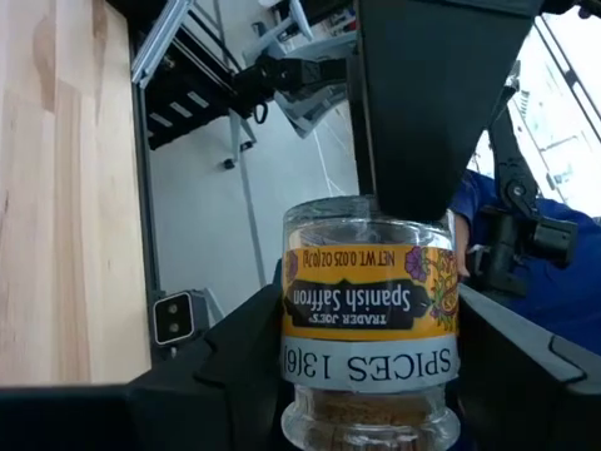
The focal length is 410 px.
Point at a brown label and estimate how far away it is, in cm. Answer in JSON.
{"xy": [368, 293], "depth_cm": 7.6}
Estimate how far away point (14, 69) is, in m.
0.360
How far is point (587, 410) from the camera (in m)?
0.052
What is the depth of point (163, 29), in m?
0.528
